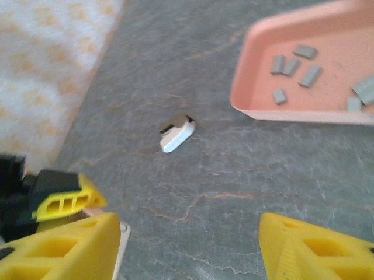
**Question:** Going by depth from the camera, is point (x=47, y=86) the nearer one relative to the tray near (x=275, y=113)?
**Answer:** no

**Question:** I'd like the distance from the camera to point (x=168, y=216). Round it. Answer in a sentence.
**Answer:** Its depth is about 34 centimetres.

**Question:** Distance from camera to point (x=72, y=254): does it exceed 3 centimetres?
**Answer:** yes

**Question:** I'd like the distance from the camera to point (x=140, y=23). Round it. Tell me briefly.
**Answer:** Roughly 60 centimetres from the viewpoint.

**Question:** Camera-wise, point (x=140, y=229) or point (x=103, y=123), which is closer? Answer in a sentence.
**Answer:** The closer one is point (x=140, y=229).

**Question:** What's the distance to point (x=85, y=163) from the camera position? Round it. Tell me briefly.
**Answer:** About 53 centimetres.

